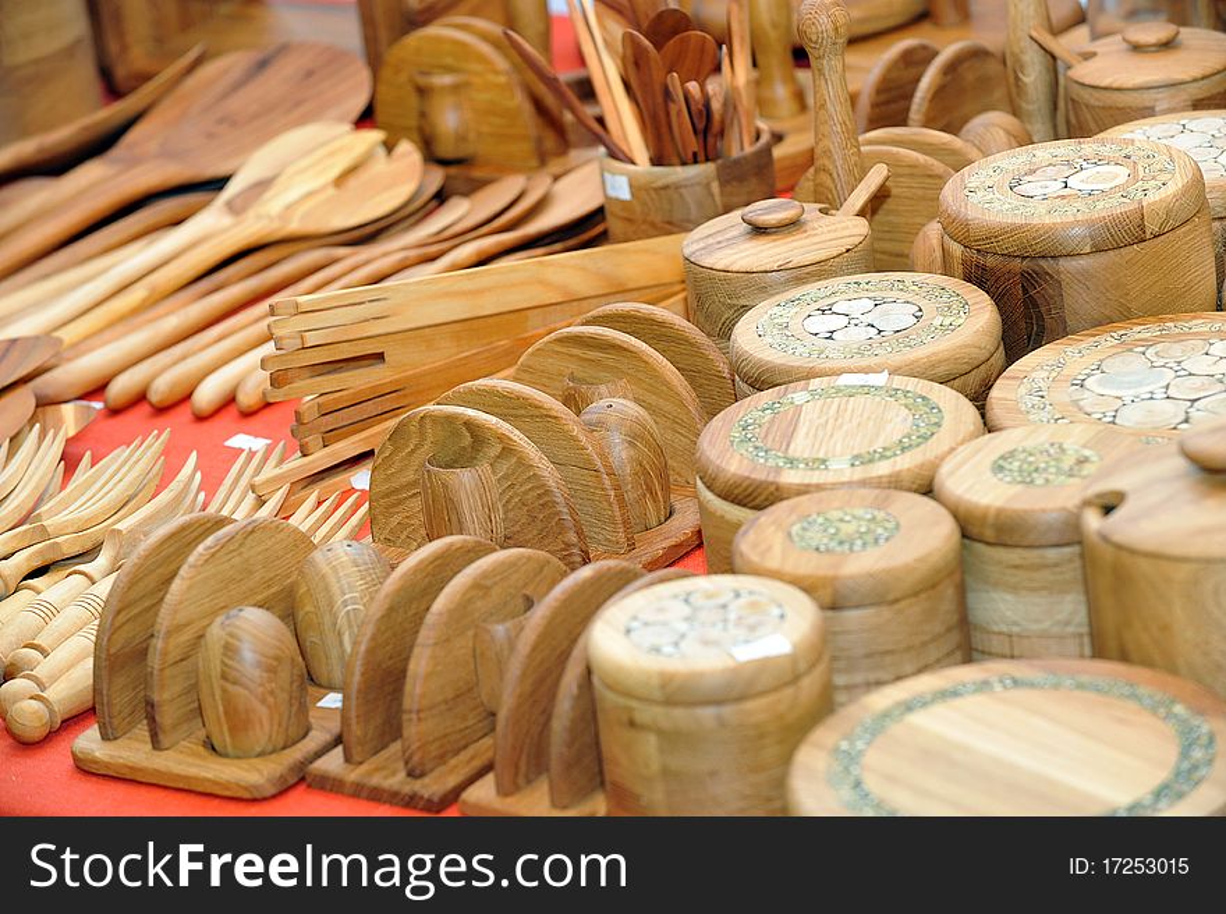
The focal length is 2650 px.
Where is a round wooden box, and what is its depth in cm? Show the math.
Pixel: (824, 445)
Opposite edges: (695, 484), (968, 400)
Apparent span = sqrt((968 - 695)^2 + (484 - 400)^2) = 286 px
Actual span: about 12.5 cm
Depth = focal length * actual span / apparent span = 2650 * 12.5 / 286 = 115.8 cm
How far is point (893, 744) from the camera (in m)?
0.991
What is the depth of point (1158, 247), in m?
1.243
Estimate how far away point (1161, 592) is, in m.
1.011
